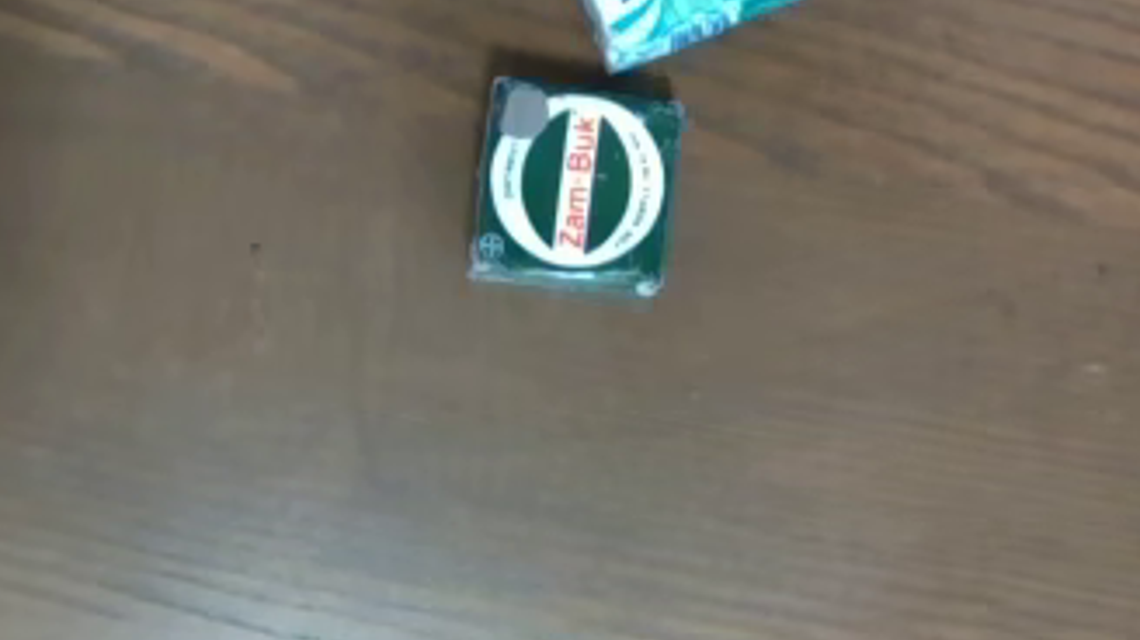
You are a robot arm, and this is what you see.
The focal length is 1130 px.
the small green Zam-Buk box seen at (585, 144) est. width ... 2.4 inches
